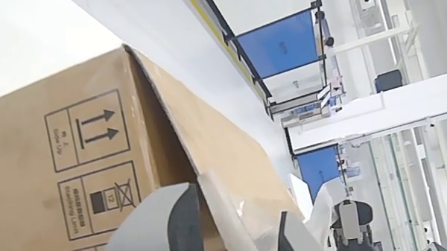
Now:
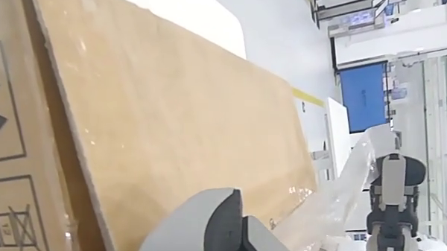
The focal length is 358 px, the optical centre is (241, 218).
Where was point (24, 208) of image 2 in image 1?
[126, 181]
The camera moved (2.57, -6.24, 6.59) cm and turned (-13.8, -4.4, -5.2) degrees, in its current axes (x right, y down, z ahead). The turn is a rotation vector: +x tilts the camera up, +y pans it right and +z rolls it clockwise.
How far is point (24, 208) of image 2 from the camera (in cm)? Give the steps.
Same point in image 1: (126, 181)
Lens distortion: too large to triangulate
Depth by eye ≈ 10.7 cm
